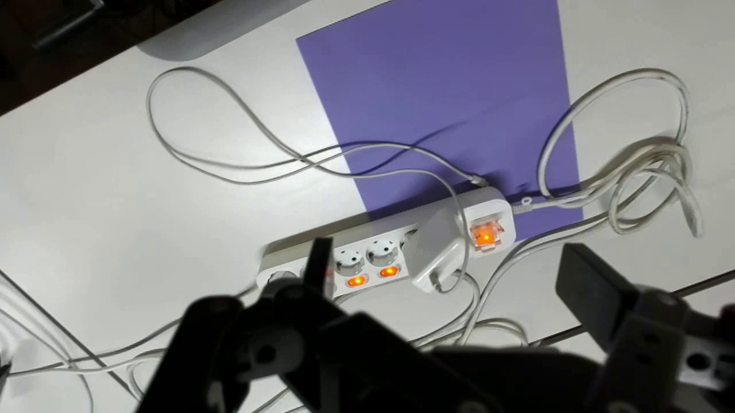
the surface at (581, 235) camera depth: 22.1 inches.
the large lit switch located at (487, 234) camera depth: 19.7 inches.
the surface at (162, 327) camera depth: 22.9 inches.
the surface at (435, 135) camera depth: 19.1 inches.
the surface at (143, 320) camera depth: 22.6 inches.
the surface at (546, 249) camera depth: 22.7 inches.
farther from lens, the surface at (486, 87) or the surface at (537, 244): The surface at (537, 244).
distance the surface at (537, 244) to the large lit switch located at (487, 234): 4.0 inches.
